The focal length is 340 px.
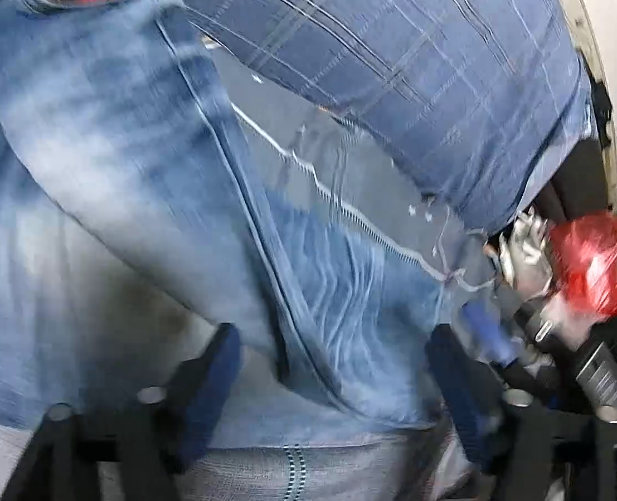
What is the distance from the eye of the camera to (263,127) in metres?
0.35

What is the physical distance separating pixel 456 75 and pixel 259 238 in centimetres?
43.6

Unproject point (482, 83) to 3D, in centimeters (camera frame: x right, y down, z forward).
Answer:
(28.0, -27.3, 45.9)

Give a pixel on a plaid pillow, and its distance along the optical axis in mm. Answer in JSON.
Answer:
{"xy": [393, 10], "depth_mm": 368}

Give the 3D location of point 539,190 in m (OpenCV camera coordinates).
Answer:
(0.524, -0.135, 0.644)

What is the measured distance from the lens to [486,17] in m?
0.38

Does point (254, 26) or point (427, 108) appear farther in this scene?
point (427, 108)

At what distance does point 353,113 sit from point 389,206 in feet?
0.51

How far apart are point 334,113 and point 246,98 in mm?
165

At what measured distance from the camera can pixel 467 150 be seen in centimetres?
55.3

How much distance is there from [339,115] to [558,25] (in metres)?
0.45

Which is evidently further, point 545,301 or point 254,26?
point 545,301

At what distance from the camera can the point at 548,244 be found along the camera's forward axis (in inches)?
25.72

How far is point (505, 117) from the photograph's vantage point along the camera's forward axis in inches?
20.07

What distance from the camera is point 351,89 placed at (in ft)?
1.48

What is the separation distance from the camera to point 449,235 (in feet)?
1.89

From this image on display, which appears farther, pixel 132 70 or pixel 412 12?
pixel 412 12

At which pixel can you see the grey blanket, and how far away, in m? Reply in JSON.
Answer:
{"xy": [354, 166], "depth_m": 0.441}

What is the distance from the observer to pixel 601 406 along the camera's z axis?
0.498ft
